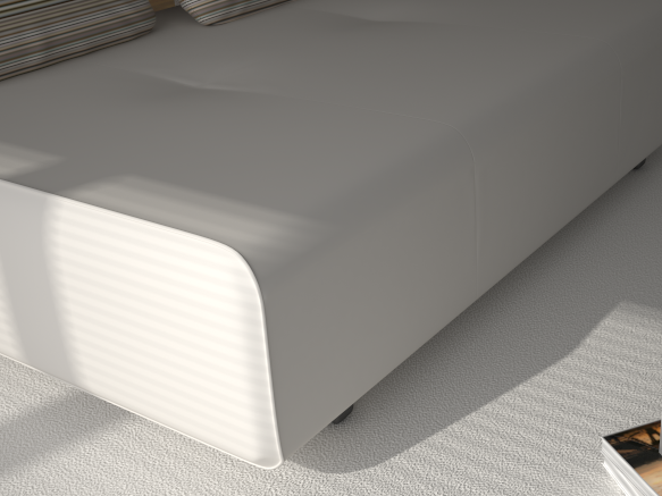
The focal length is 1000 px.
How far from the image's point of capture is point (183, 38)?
294 centimetres

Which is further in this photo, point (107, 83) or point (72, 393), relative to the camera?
point (107, 83)

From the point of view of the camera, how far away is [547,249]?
267cm

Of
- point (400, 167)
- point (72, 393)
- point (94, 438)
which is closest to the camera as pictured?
point (400, 167)

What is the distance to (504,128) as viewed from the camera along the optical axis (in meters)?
2.18

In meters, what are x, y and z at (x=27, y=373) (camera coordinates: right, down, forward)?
(-0.68, 0.28, 2.32)

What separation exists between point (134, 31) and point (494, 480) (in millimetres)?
1743

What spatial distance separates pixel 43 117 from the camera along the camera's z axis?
2.33 metres

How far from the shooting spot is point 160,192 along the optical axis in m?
1.85

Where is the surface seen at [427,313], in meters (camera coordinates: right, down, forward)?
(0.20, 0.13, 2.05)

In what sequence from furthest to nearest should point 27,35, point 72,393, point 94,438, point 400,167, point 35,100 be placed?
point 27,35 → point 35,100 → point 72,393 → point 94,438 → point 400,167

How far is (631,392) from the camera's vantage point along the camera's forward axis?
2.05m

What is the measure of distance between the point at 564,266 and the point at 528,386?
0.56 m

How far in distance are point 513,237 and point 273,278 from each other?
84 centimetres

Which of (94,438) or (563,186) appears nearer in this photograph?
(94,438)

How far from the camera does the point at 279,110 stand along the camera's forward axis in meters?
2.25

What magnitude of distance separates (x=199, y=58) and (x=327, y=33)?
394 mm

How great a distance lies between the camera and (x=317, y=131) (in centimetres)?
210

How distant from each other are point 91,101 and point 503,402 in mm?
1192

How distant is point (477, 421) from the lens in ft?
6.60

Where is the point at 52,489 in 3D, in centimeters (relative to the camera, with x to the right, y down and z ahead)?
(-52, 45, 194)

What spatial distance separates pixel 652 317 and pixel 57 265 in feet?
4.36

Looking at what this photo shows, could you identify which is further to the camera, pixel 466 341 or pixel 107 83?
pixel 107 83
